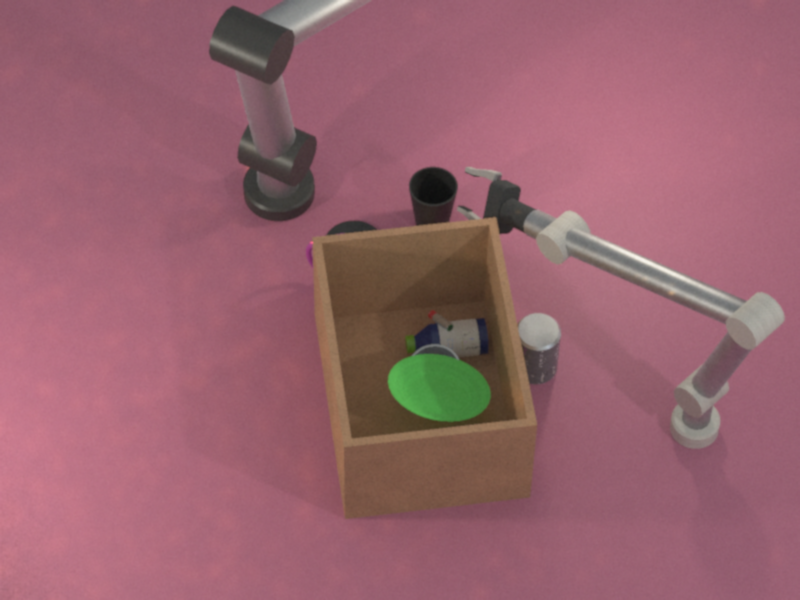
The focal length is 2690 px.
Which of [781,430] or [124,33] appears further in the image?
[124,33]

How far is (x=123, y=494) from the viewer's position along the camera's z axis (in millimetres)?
4316

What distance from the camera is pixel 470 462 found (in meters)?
4.204

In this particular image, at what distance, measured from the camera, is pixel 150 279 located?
14.947 feet

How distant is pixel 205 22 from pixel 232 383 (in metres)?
0.782

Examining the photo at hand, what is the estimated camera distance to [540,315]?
4388 mm

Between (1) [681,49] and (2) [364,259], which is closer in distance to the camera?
(2) [364,259]

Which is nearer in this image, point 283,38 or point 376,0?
point 283,38

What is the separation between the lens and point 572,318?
451.9 centimetres

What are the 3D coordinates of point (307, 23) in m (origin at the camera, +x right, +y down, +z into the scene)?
(-0.147, -0.439, 4.271)

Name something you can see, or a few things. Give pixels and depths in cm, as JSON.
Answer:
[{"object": "can", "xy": [540, 346], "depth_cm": 435.4}, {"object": "cup", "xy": [432, 195], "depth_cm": 462.1}]

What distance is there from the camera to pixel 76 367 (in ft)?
14.611

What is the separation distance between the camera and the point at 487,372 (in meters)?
4.452

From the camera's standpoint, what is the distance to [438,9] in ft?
16.085

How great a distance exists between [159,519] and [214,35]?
77.4 cm

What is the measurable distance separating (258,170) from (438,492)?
66.9cm

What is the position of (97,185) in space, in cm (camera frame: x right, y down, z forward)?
(-52.5, -19.9, 466.8)

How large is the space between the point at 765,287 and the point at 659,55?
1.741ft
